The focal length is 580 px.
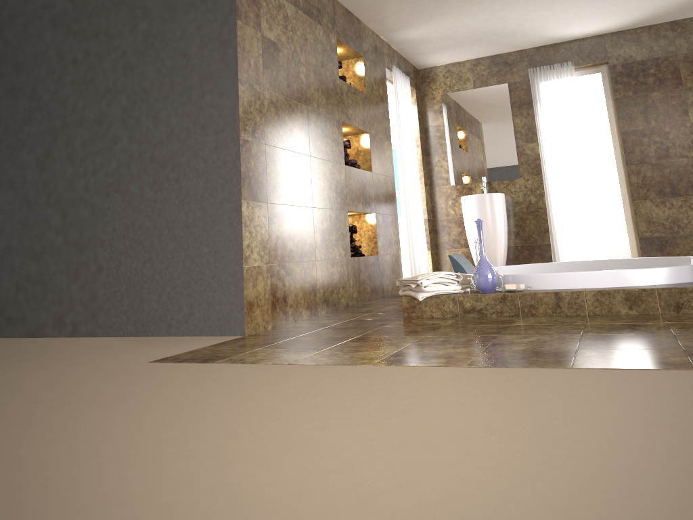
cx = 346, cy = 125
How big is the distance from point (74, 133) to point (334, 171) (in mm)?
1823

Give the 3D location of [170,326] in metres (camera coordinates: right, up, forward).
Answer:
(-0.99, -1.13, 3.29)

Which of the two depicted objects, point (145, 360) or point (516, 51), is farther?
point (516, 51)

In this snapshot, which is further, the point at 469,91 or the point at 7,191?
the point at 469,91

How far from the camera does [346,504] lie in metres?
0.93

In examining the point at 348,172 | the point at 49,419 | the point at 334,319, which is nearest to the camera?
the point at 49,419

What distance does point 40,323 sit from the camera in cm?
370

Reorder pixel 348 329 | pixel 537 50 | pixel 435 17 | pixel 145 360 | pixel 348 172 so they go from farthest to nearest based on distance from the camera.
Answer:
pixel 537 50, pixel 435 17, pixel 348 172, pixel 348 329, pixel 145 360

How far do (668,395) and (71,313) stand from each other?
334 centimetres

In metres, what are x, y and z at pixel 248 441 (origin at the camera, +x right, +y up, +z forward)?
(-0.22, -0.70, 1.29)

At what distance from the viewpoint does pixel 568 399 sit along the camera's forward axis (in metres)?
1.45

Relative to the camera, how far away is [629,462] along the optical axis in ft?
3.37

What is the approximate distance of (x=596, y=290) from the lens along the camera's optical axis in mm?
3000

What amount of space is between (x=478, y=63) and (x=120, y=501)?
20.4ft

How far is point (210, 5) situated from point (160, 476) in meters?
2.87

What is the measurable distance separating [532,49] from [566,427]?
5.73 m

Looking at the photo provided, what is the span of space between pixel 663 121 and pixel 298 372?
5179mm

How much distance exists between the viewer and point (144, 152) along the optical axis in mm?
3591

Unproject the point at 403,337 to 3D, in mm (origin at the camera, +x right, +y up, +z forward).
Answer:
(260, -963, 2657)

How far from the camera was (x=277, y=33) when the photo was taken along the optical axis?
12.8ft

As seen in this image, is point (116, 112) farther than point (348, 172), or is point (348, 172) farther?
point (348, 172)

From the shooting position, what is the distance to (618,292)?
2958 mm

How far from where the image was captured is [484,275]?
10.7ft
